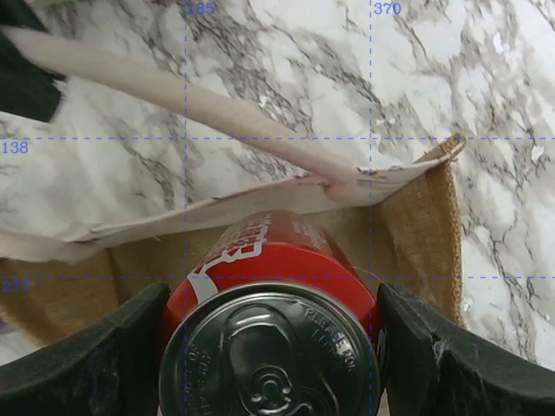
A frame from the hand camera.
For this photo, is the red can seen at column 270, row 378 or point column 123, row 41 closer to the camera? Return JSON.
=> {"answer": "red can seen at column 270, row 378"}
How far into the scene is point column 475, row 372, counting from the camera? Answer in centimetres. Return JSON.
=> {"answer_cm": 7.4}
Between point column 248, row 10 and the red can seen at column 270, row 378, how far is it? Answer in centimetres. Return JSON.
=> {"answer_cm": 30.8}
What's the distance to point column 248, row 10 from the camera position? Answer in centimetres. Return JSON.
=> {"answer_cm": 35.0}
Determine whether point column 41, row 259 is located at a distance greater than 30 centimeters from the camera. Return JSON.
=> {"answer": false}
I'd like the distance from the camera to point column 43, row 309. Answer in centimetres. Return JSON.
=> {"answer_cm": 20.6}
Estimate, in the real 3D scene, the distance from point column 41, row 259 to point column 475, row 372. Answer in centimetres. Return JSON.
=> {"answer_cm": 16.1}
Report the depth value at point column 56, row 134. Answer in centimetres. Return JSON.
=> {"answer_cm": 34.7}
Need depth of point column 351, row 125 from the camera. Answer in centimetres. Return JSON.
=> {"answer_cm": 34.0}
